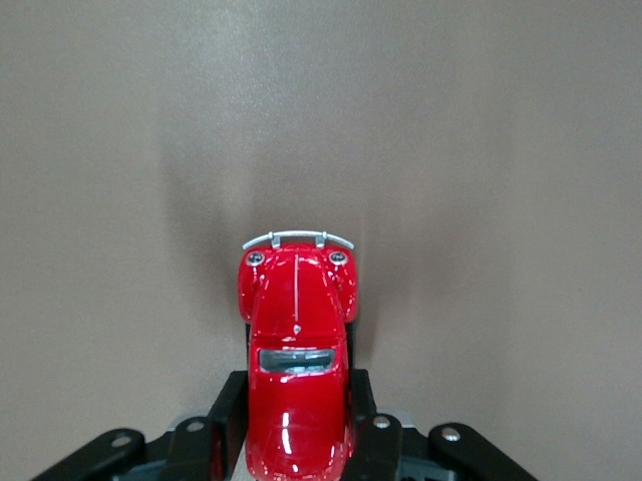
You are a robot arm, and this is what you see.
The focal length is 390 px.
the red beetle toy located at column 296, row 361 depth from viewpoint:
0.132m
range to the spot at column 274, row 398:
0.132m
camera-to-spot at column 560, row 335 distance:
0.174m
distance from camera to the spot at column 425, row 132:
0.158m
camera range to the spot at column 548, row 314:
0.172m
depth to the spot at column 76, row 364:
0.166m
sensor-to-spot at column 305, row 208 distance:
0.160m
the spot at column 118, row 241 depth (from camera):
0.159m
